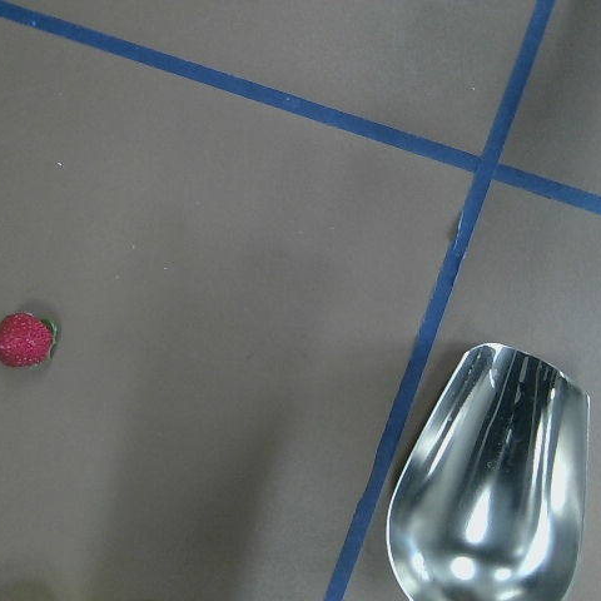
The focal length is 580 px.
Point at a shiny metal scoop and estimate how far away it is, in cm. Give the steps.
Position in the image: (486, 513)
Endpoints: (404, 470), (585, 479)
Apparent size = √((585 - 404)² + (479 - 470)²) = 181 px
Real size ≈ 9.7 cm
Depth = focal length · real size / apparent size = 580 · 9.7 / 181 = 31.1 cm
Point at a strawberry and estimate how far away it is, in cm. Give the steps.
Position in the image: (24, 338)
Endpoints: (23, 313), (23, 366)
Apparent size = 366 - 313 = 53 px
Real size ≈ 3.0 cm
Depth = focal length · real size / apparent size = 580 · 3.0 / 53 = 32.8 cm
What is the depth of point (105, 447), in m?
0.344
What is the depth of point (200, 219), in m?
0.345
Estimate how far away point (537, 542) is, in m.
0.305
